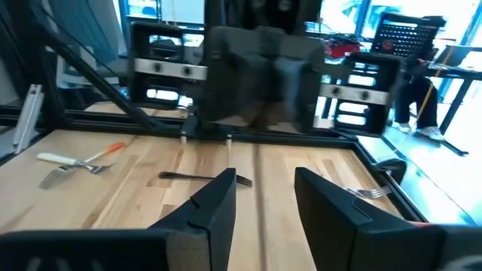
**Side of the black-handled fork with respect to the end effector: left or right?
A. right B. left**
B

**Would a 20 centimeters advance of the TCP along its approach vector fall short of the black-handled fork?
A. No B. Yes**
B

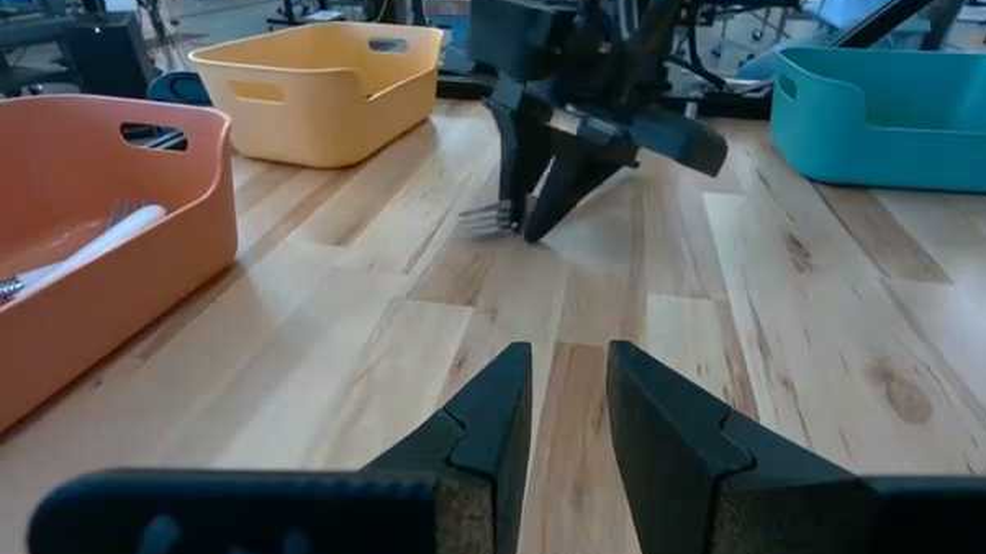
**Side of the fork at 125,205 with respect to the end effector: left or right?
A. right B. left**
B

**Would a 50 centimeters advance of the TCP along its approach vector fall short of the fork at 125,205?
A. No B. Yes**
A

